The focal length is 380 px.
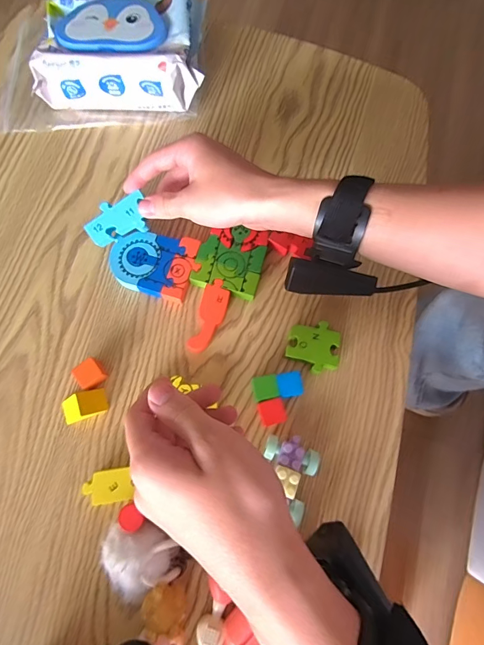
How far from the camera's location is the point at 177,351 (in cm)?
35.2

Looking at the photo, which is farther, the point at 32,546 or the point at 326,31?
the point at 326,31

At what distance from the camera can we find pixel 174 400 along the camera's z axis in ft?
0.750

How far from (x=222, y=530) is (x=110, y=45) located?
16.84 inches

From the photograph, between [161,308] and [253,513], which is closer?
[253,513]

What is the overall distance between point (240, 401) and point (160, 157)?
8.80 inches

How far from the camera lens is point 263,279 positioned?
0.375 meters

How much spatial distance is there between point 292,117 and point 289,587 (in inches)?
17.12

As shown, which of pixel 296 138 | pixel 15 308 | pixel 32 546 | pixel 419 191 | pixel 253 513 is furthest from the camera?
pixel 296 138

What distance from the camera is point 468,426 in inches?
29.54

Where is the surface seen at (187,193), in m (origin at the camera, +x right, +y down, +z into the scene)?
(-0.044, -0.104, 0.301)

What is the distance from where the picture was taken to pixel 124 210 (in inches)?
13.57

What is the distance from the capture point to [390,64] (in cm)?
131.3

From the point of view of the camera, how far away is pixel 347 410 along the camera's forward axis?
346mm

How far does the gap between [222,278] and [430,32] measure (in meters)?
1.463

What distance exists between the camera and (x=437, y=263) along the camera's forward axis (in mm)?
269

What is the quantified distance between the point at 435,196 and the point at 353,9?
1.320 metres

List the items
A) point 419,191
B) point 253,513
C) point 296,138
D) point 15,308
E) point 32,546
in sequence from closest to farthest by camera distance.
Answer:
1. point 253,513
2. point 419,191
3. point 32,546
4. point 15,308
5. point 296,138

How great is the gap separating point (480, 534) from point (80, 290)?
715mm

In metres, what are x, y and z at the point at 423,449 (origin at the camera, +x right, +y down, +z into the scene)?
(0.354, 0.248, 0.765)

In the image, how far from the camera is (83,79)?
375 millimetres

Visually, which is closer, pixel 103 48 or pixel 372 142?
pixel 103 48

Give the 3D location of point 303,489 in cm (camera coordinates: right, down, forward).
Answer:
(5.1, 14.0, 32.6)
